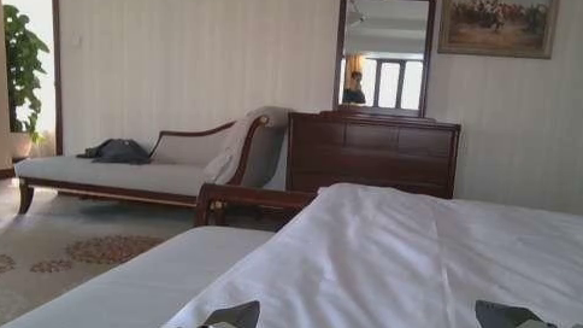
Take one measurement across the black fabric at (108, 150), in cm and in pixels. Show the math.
True span ≈ 46.9 cm
Opposite edges: (86, 149), (146, 152)
Apparent span = sqrt((146 - 86)^2 + (152 - 149)^2) = 60 px
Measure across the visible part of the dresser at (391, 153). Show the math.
True span ≈ 115.3 cm
Opposite edges: (287, 150), (456, 156)
Apparent span = sqrt((456 - 287)^2 + (156 - 150)^2) = 169 px
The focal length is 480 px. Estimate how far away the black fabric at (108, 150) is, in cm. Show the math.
Depth = focal length * true span / apparent span = 480 * 46.9 / 60 = 375.2 cm
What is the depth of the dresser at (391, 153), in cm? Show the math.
Depth = focal length * true span / apparent span = 480 * 115.3 / 169 = 327.5 cm
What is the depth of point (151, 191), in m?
3.264
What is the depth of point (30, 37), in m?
4.489
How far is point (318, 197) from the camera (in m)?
1.657
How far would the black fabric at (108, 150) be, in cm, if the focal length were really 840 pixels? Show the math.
Depth = focal length * true span / apparent span = 840 * 46.9 / 60 = 656.6 cm
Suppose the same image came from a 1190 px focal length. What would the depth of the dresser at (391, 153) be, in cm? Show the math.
Depth = focal length * true span / apparent span = 1190 * 115.3 / 169 = 811.9 cm
